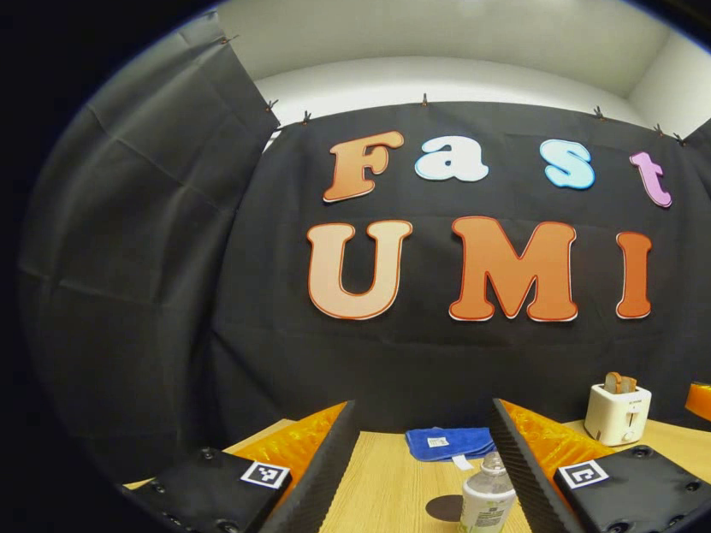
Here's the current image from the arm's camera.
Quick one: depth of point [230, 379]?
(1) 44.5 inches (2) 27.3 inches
(2)
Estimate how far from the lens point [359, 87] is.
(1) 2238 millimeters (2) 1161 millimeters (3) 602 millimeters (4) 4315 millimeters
(2)
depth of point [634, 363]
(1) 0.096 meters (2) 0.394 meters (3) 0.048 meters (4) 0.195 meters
(2)
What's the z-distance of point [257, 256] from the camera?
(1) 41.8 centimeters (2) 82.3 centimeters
(2)
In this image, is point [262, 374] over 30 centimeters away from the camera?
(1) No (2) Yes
(2)
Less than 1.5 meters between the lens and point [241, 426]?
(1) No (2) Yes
(2)
